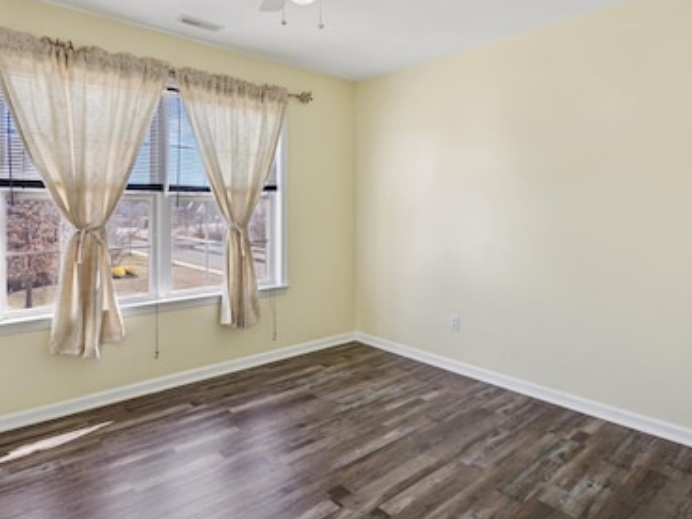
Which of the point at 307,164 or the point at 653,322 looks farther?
the point at 307,164

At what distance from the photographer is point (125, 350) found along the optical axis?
3570 millimetres

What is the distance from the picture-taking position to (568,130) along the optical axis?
307 cm

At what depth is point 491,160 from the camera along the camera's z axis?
3.56 meters

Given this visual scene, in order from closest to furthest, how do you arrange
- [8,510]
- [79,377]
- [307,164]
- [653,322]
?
[8,510] < [653,322] < [79,377] < [307,164]

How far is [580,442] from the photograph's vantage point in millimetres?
2801

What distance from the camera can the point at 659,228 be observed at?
271 centimetres

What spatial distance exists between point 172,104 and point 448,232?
7.90 ft

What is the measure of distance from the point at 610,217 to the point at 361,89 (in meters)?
2.70

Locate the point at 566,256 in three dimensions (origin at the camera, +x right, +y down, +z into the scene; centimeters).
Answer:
(153, -3, 317)

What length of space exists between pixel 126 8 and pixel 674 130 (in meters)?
3.49

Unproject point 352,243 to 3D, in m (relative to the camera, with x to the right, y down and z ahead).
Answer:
(0.09, -0.19, 4.87)

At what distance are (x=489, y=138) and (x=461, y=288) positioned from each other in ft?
4.06

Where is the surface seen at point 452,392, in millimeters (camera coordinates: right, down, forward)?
(803, 956, 3584)

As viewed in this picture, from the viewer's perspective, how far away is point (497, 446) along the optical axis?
9.20 feet

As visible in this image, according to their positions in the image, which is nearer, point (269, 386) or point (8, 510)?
point (8, 510)

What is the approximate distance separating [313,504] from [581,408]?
1.93 meters

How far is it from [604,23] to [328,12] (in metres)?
1.78

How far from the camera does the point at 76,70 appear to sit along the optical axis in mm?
3091

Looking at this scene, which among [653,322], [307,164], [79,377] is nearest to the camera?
[653,322]

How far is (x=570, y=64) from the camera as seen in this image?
3.00 metres

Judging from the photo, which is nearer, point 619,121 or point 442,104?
point 619,121

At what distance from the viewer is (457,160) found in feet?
12.5
